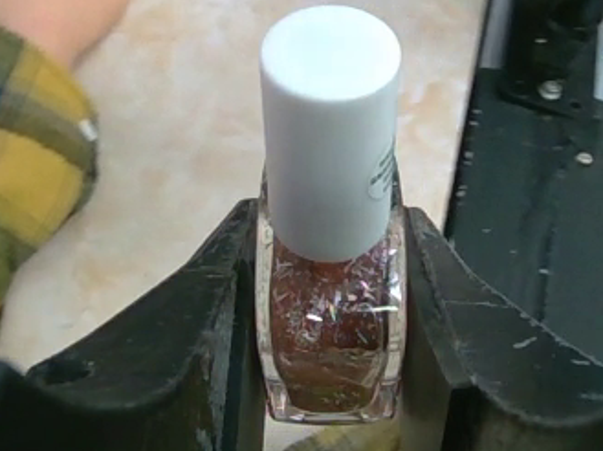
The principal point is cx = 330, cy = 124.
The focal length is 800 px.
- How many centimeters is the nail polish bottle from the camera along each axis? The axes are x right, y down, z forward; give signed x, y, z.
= 0.0, 1.0, 9.5
